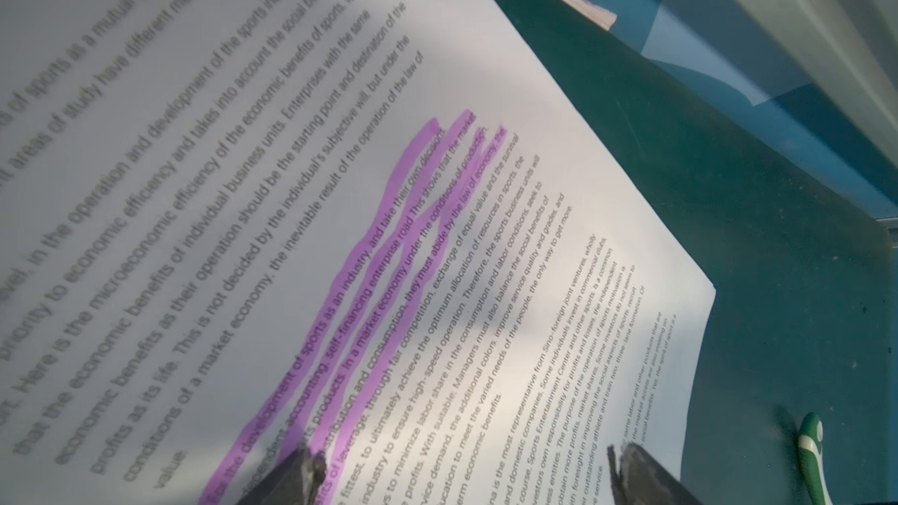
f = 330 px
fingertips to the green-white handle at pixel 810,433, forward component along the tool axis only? 0.119 m
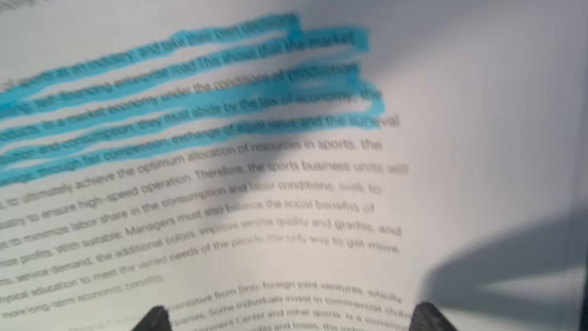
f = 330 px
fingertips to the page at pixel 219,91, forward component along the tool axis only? 0.023 m
